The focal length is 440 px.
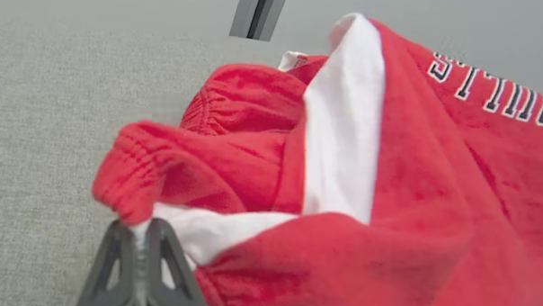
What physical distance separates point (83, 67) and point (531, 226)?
0.248 m

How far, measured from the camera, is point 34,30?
0.297 metres

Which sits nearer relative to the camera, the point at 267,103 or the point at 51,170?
the point at 51,170

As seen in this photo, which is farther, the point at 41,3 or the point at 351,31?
the point at 41,3

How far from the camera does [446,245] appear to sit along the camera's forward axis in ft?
0.468

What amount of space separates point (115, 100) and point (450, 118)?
166 mm

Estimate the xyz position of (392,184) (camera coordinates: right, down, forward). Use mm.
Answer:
(40, 11, 167)

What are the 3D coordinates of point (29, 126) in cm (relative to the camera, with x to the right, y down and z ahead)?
(-12.1, -1.5, 20.5)

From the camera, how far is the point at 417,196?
0.164 m

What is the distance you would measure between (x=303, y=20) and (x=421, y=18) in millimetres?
188

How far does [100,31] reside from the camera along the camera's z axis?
0.325 meters

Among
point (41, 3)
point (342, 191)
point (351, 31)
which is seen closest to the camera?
point (342, 191)

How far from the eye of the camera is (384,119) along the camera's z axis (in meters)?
0.181

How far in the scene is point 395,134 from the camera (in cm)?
17.7

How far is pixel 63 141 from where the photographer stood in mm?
204

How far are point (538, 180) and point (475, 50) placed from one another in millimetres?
702

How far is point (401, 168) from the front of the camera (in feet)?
0.556

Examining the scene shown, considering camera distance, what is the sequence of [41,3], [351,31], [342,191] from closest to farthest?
[342,191]
[351,31]
[41,3]

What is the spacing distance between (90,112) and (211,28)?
0.504 metres

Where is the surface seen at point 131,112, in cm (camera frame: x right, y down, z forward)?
(-7.7, -2.4, 24.1)

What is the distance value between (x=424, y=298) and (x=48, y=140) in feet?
0.559

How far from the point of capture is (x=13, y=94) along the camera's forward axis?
0.734 feet
